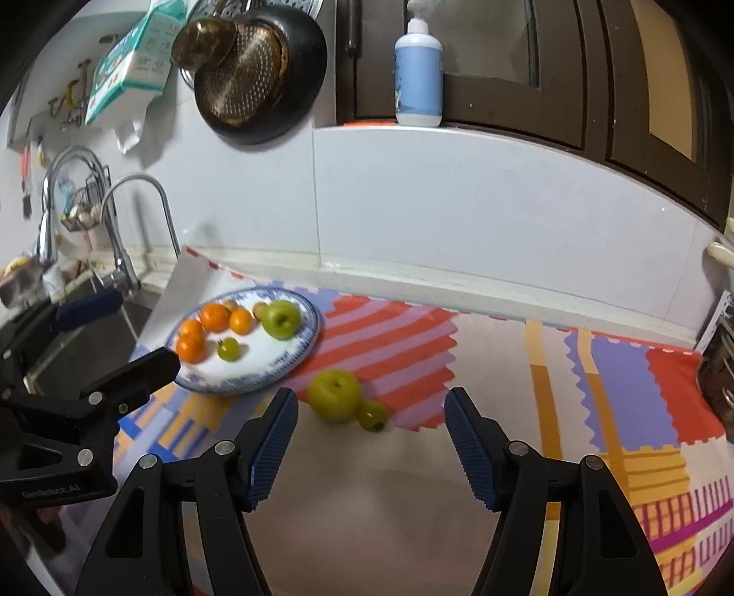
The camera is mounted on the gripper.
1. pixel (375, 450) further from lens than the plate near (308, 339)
No
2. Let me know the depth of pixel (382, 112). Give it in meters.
Around 0.329 m
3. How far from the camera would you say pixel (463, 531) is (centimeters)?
Around 16.1 cm
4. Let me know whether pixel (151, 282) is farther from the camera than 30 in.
No
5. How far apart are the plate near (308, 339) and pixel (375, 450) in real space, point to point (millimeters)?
Around 155 mm
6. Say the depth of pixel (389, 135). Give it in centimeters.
Around 29.0 cm
